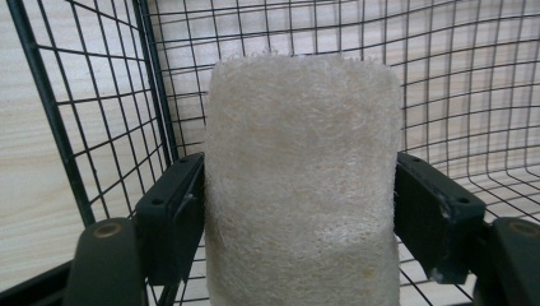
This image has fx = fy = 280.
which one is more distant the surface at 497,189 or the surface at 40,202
That would be the surface at 497,189.
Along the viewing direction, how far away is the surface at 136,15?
Close to 12.9 cm.
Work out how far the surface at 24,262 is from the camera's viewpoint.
15.7 cm, roughly.
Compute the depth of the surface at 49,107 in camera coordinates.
Approximately 6.4 cm.
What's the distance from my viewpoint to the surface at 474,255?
6.6 cm, roughly.
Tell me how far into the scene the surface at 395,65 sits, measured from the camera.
I'd estimate 15.3 cm.
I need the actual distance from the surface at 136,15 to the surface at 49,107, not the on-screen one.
I get 8.5 cm.
